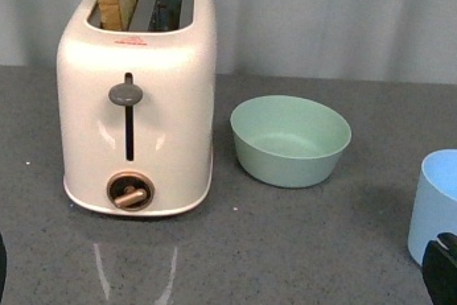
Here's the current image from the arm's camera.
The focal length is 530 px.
**Question:** how far is the hand from the toaster at the finger tips
(Unit: millimetres)
**Answer:** Around 283 mm.

